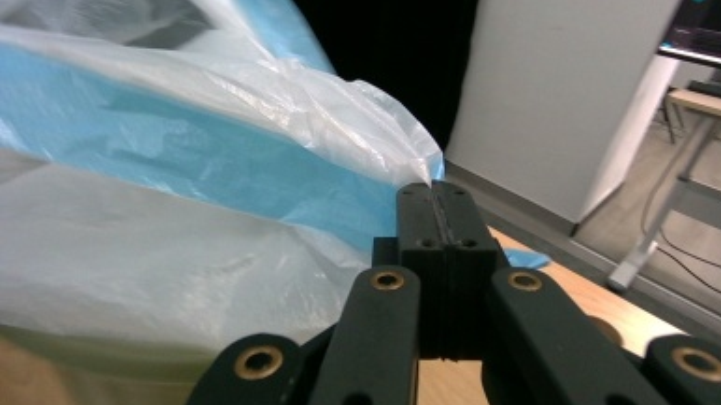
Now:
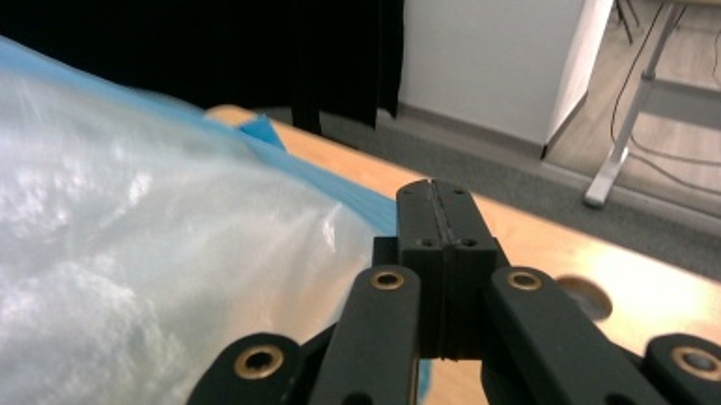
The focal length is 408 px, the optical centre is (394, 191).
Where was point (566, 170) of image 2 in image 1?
[594, 252]
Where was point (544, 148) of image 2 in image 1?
[575, 226]
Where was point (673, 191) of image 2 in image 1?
[697, 291]
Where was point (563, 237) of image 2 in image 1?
[590, 289]
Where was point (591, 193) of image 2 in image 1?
[615, 277]
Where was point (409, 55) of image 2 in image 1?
[462, 119]
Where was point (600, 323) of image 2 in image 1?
hidden
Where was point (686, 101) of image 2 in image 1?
[718, 207]
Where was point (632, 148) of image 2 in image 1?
[661, 242]
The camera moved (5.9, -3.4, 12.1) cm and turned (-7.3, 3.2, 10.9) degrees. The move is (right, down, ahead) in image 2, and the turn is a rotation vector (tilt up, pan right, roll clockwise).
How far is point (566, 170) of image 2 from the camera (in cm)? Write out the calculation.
Match in image 1: (594, 252)
Lens distortion: small
Corrected for the turn = (594, 252) rotated by (7.3, -3.2, -10.9) degrees = (568, 164)
Parallax in y = 164 - 170 = -6 px, too small to triangulate
Depth ≈ 166.3 cm
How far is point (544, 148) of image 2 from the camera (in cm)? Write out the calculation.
Match in image 1: (575, 226)
Lens distortion: small
Corrected for the turn = (575, 226) rotated by (7.3, -3.2, -10.9) degrees = (547, 142)
Parallax in y = 142 - 148 = -6 px, too small to triangulate
Depth ≈ 171.8 cm
